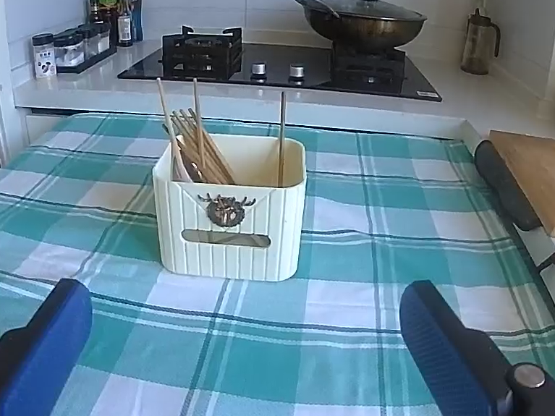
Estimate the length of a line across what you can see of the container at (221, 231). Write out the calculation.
Actual span ≈ 15.7 cm
Edge pixels: (155, 204), (303, 210)
Span in the image = sqrt((303 - 155)^2 + (210 - 204)^2) = 148 px
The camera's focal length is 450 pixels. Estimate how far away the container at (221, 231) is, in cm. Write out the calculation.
Distance = focal length * actual span / span in the image = 450 * 15.7 / 148 = 47.7 cm
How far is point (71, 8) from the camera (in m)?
1.192
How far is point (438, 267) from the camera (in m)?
0.512
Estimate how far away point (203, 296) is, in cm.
47.3
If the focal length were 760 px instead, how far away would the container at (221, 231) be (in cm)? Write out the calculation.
Distance = focal length * actual span / span in the image = 760 * 15.7 / 148 = 80.6 cm
